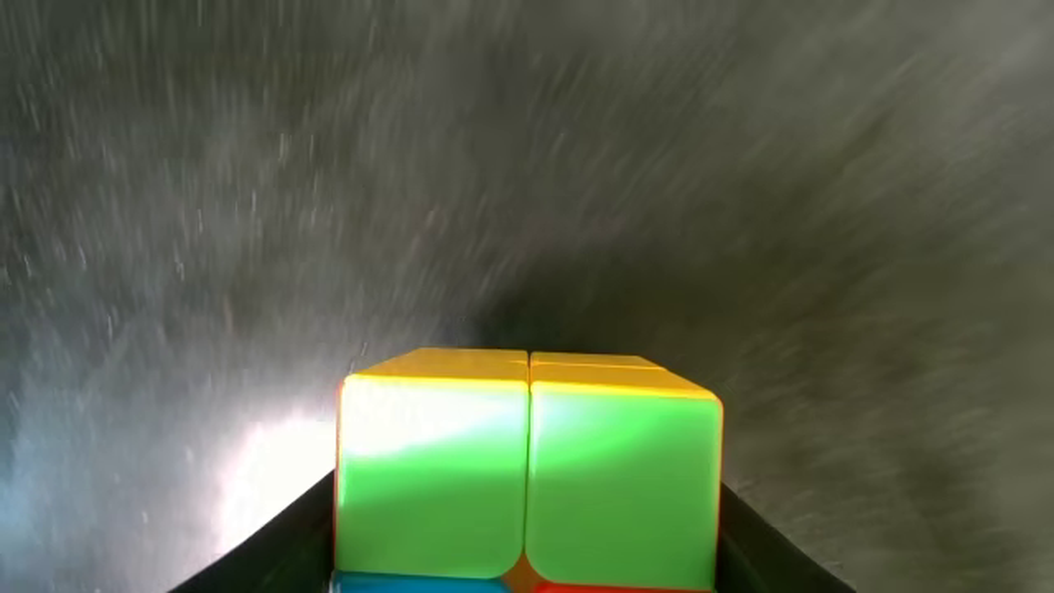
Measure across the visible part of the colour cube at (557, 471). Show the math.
Actual size ≈ 5.1 cm
Opposite edges: (336, 471), (720, 471)
Size in pixels = 720 − 336 = 384 px
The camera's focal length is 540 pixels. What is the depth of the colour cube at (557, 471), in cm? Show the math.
Depth = focal length × actual size / size in pixels = 540 × 5.1 / 384 = 7.2 cm
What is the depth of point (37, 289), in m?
0.15
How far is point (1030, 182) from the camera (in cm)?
15.9
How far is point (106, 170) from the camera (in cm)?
15.0
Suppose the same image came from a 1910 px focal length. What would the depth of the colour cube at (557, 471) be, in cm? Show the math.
Depth = focal length × actual size / size in pixels = 1910 × 5.1 / 384 = 25.4 cm
